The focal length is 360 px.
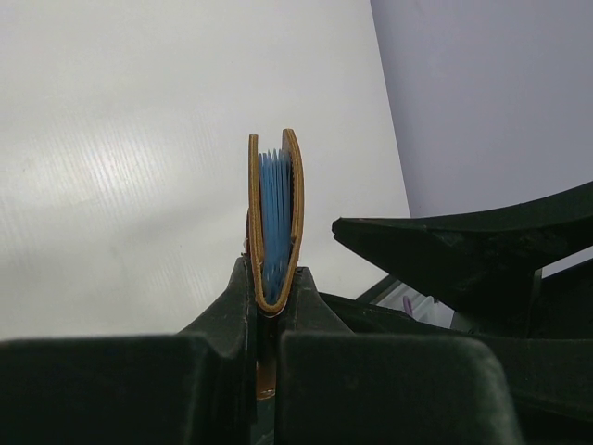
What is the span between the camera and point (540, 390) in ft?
0.299

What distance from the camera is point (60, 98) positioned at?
290mm

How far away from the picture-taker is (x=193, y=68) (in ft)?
1.248

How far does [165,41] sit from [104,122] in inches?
4.35

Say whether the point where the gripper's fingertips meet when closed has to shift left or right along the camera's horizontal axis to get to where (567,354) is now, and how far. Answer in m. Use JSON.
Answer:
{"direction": "right", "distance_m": 0.078}

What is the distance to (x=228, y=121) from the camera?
16.14 inches

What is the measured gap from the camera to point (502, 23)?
563 millimetres

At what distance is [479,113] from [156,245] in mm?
567

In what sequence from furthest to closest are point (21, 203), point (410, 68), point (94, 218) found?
point (410, 68), point (94, 218), point (21, 203)

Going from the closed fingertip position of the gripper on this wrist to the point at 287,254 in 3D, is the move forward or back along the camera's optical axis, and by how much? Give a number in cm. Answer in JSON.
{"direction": "back", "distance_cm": 3.4}

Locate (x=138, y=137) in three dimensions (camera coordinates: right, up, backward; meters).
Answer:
(-0.149, 0.083, -0.335)

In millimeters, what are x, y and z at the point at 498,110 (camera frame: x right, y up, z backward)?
(334, 194, -600)

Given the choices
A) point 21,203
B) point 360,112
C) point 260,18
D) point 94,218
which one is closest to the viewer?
point 21,203

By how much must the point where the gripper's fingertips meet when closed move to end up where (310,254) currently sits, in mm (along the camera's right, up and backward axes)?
(23, -19, -350)

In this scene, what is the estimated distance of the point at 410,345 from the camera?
0.108 feet

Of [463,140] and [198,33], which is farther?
[463,140]

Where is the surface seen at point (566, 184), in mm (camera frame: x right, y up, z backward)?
(423, 66, -567)

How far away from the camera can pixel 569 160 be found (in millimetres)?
557

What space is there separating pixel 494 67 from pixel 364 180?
27.9cm

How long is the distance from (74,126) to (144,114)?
63 mm

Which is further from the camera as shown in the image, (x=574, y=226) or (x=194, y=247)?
(x=194, y=247)

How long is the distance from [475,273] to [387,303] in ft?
1.628

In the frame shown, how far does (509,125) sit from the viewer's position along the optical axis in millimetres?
597

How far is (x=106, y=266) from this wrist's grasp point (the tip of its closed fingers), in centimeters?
22.6

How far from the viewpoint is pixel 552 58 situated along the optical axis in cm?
53.6

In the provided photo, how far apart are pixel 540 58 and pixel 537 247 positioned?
0.559 metres

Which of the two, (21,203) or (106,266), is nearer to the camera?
(21,203)
